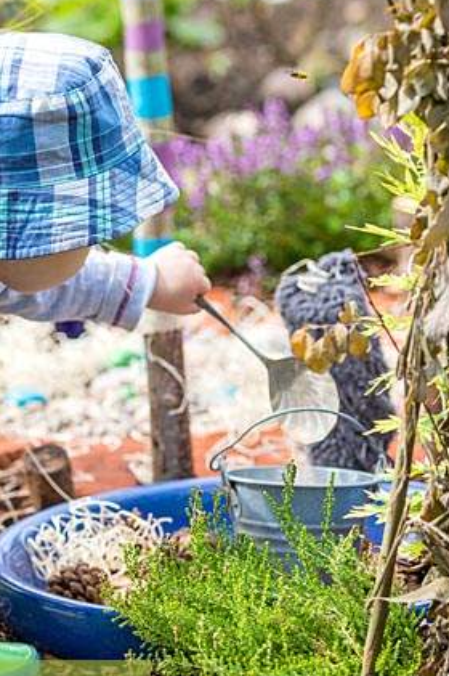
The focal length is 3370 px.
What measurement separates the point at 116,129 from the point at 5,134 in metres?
0.22

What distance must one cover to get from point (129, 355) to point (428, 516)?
494 centimetres

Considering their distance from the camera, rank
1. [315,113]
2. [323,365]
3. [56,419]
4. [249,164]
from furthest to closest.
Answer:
[315,113], [249,164], [56,419], [323,365]

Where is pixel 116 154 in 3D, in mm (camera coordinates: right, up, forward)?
(-155, 262, 4827)

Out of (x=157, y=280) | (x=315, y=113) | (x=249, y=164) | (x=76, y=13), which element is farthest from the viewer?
(x=76, y=13)

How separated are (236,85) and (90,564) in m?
10.5

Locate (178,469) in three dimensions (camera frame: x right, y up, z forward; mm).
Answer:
(-92, -264, 6753)

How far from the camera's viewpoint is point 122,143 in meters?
4.84

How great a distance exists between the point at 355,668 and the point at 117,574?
1437mm

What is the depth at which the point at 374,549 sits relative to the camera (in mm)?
5199

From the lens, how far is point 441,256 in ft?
12.5

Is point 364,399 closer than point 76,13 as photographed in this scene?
Yes

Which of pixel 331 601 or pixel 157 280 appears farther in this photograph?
pixel 157 280

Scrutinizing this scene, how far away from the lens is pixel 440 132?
3694 mm

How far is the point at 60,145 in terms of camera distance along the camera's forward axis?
471 cm

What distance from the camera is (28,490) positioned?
271 inches

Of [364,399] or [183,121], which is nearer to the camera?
[364,399]

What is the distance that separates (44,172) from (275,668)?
0.77 metres

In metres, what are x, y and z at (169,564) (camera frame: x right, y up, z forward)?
(-0.08, -0.34, 5.13)

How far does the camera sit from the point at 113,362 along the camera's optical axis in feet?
29.8

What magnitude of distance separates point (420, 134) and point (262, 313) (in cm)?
525

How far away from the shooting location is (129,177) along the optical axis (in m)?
4.84

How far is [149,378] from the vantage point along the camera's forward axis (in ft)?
21.7
